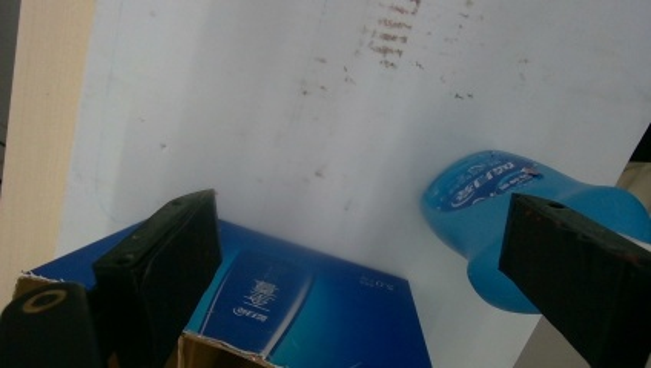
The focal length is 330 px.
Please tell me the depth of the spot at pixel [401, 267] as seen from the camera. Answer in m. 0.339 m
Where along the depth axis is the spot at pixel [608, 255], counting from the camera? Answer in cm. 6.5 cm
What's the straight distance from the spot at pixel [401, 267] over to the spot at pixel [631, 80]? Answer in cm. 26.6 cm
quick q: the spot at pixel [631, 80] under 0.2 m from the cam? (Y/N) N
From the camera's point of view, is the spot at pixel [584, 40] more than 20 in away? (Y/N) N
